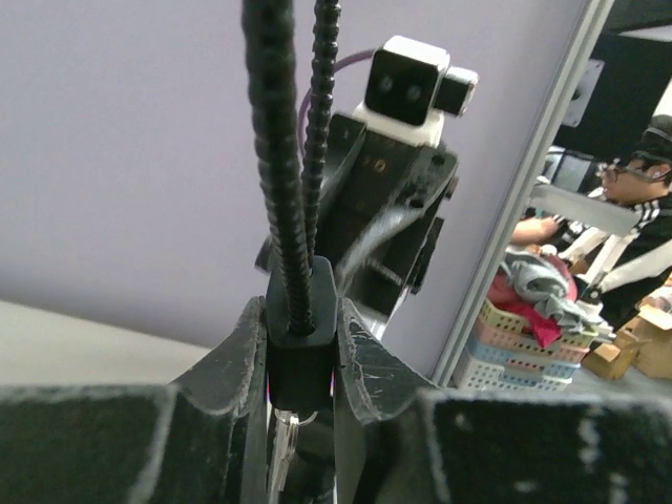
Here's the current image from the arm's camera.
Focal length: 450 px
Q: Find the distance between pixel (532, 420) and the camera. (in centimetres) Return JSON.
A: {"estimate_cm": 3.5}
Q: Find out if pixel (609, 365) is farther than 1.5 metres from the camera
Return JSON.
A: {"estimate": true}
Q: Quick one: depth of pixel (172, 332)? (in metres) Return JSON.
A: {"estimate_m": 0.850}
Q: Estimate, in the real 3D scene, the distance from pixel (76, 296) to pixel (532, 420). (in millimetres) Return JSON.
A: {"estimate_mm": 929}
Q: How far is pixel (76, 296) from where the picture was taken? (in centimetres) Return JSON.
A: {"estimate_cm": 81.4}
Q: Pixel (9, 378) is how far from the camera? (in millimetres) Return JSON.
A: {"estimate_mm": 613}
